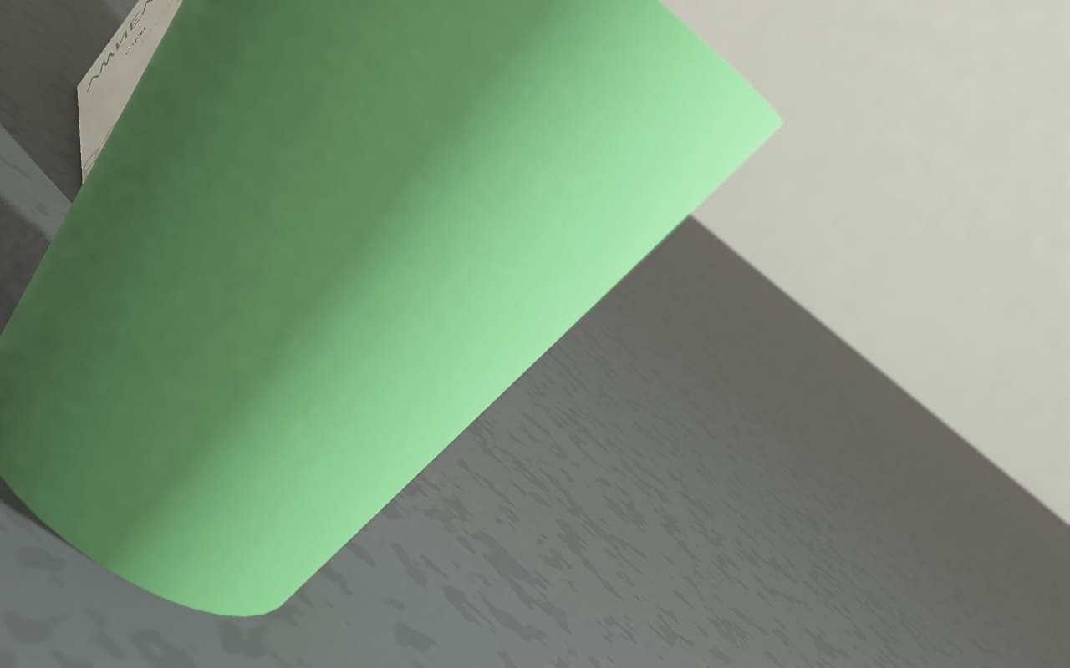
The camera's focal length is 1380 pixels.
Q1. What distance is the point at [73, 341] from the camera at?
A1. 7.0 inches

Q2. Could you tell me how far apart the point at [1046, 604] and the point at [73, 341] really are?
A2. 38.4 inches

Q3. quick check: the point at [369, 535] or the point at [879, 645] closer to cam?
A3. the point at [369, 535]

Q4. Work out whether the point at [482, 271] or the point at [1046, 604] is the more distant one.
A4. the point at [1046, 604]

Q5. Does the point at [681, 418] appear closer to the camera than the point at [367, 7] in this picture? Reply YES or NO.
A5. NO

Q6. Please determine how far apart the point at [367, 7] and the point at [369, 535] are.
A6. 4.7 inches

